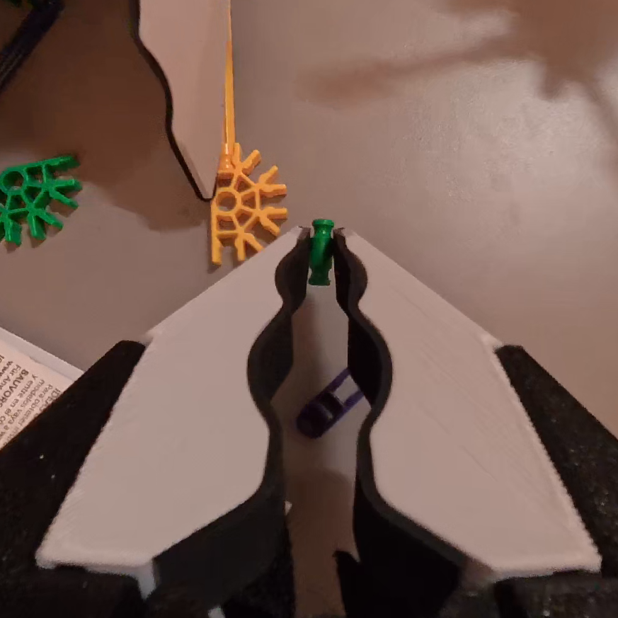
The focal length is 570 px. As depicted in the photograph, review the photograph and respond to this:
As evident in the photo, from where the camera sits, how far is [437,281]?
0.178 meters

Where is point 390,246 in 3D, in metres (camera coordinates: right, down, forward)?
(0.026, -0.020, 0.179)

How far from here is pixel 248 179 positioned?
179mm

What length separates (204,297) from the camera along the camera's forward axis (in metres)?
0.107

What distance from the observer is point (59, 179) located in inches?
7.30

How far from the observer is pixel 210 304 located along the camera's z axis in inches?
4.14

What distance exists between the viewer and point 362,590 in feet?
0.554

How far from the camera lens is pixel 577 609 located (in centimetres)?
5.9

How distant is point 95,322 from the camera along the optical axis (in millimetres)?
180

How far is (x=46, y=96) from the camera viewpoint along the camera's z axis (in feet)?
0.618
